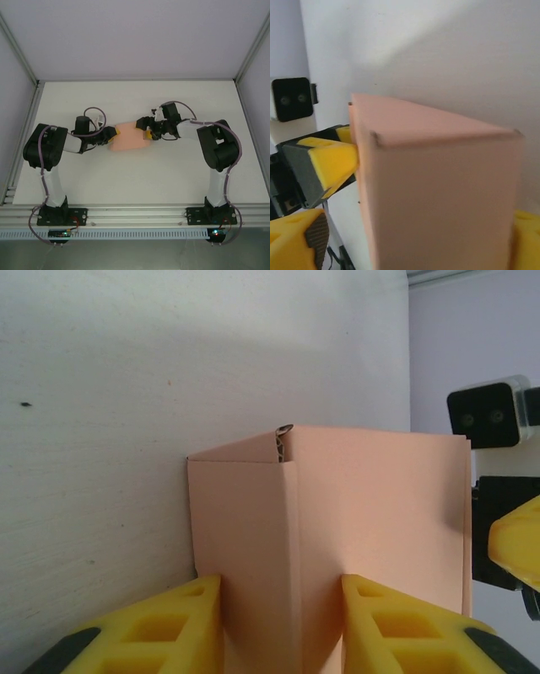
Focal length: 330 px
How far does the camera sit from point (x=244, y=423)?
5.0 inches
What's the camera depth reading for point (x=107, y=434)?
2.9 inches
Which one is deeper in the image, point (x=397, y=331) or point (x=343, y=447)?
Point (x=397, y=331)
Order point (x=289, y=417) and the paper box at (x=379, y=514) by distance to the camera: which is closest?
The paper box at (x=379, y=514)
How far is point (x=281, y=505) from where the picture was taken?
2.8 inches
